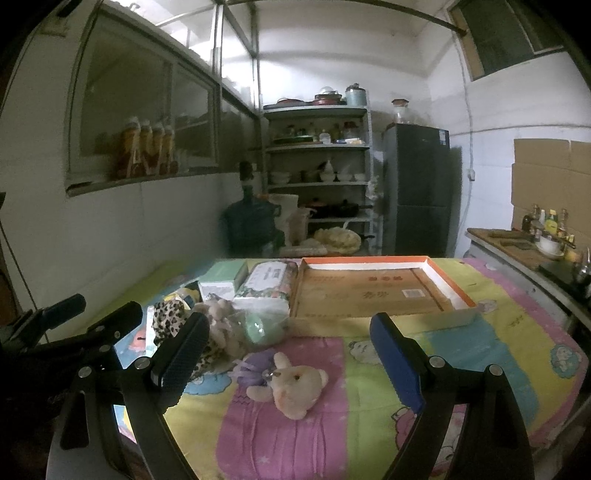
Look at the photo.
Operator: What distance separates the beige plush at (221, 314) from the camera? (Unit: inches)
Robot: The camera is 10.9 inches from the beige plush at (221, 314).
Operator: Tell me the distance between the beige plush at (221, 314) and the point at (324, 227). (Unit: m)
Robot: Close to 1.980 meters.
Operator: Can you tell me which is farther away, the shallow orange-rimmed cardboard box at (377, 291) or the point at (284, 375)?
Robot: The shallow orange-rimmed cardboard box at (377, 291) is the more distant one.
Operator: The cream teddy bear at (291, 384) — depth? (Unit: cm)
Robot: I'd estimate 19.0 centimeters.
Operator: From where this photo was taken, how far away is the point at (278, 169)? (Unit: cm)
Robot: It's roughly 221.6 centimeters from the lens.
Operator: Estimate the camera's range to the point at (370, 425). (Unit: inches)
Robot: 6.4 inches.
